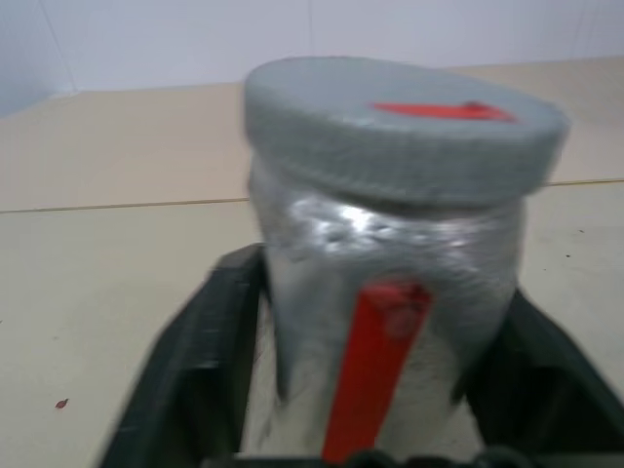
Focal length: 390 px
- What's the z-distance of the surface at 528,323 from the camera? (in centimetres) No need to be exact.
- About 7cm.
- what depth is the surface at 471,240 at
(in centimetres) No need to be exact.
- About 6cm.
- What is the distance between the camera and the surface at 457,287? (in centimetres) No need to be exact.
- About 6cm.
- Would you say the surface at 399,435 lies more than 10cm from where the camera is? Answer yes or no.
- No.
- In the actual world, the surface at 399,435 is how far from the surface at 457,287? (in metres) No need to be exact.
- About 0.03m.
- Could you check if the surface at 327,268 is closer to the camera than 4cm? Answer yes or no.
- No.
